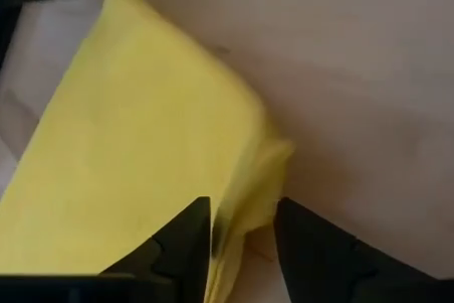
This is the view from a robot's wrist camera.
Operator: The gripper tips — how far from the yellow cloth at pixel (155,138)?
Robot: ~7.7 centimeters
